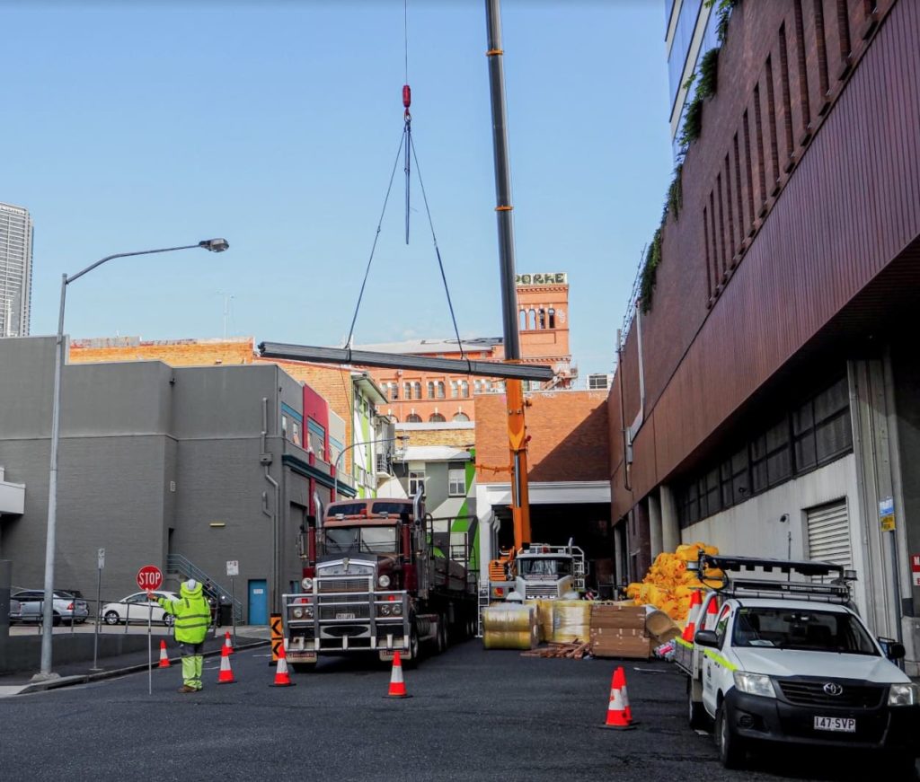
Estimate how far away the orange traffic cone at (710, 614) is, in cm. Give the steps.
Opposite edges: (715, 594), (706, 630)
True size: about 43.8 cm
Size in the image = sqrt((715 - 706)^2 + (630 - 594)^2) = 37 px
Focal length: about 1130 px
Depth = focal length * true size / size in the image = 1130 * 43.8 / 37 = 1337.7 cm
